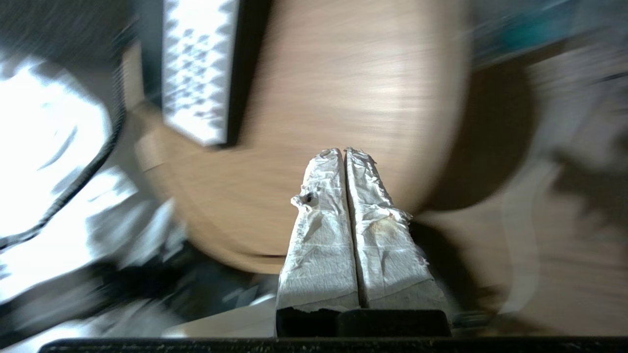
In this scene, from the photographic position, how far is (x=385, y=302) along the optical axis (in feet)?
0.229

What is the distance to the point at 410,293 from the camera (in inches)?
2.79

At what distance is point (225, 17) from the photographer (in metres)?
0.255

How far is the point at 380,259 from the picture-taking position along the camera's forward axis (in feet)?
0.256
